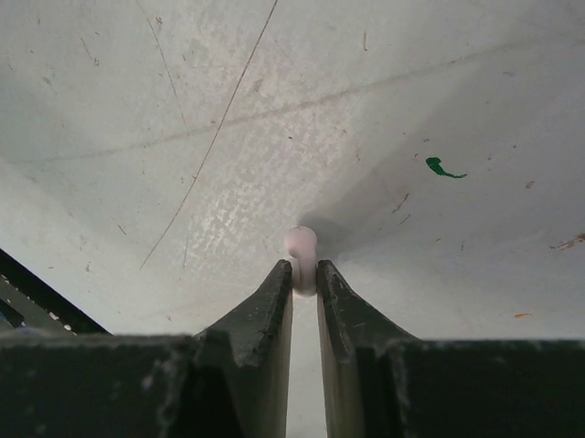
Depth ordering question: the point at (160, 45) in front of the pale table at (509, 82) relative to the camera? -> no
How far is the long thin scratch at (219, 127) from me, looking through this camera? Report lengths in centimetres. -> 14.5 cm
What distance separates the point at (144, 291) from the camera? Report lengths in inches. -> 9.1 in
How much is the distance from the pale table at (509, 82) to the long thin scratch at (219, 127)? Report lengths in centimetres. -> 9.4 cm
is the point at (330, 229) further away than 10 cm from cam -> yes
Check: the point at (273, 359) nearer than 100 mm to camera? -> yes
